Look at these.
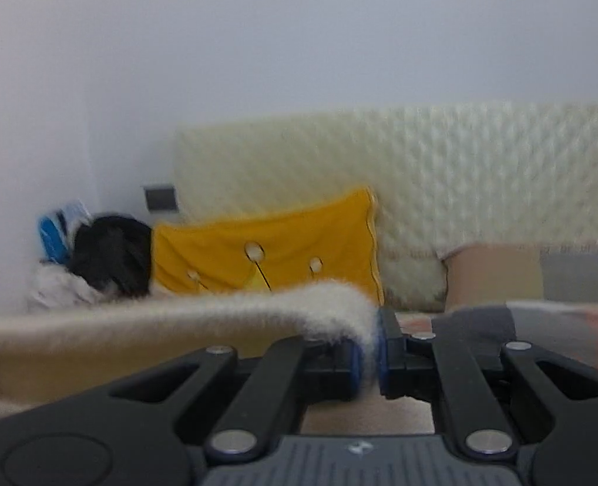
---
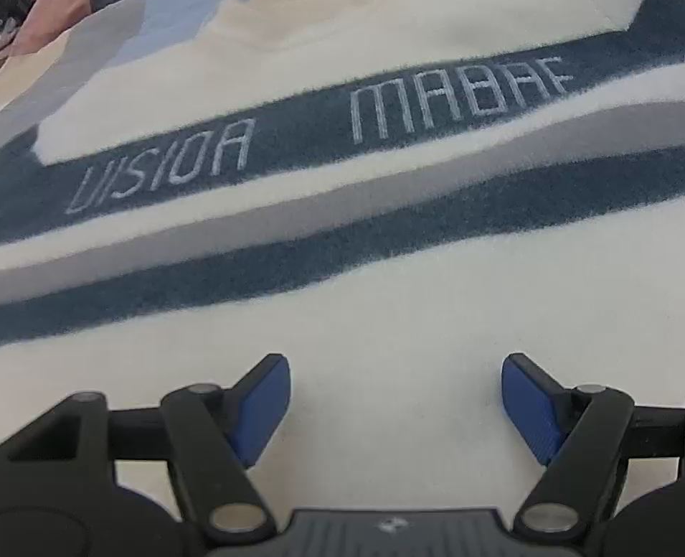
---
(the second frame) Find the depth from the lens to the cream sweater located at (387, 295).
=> approximately 0.201 m
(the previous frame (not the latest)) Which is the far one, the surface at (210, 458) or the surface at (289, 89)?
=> the surface at (289, 89)
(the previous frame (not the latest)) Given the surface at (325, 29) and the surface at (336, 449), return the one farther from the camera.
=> the surface at (325, 29)
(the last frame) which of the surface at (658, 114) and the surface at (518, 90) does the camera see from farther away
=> the surface at (518, 90)
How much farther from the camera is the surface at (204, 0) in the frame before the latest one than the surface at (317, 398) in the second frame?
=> 0.929 m
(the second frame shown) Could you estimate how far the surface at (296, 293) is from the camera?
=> approximately 0.214 m
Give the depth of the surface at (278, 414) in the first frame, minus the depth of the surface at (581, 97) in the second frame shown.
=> -0.180 m
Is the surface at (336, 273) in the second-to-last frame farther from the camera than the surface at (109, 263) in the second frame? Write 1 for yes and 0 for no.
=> 1
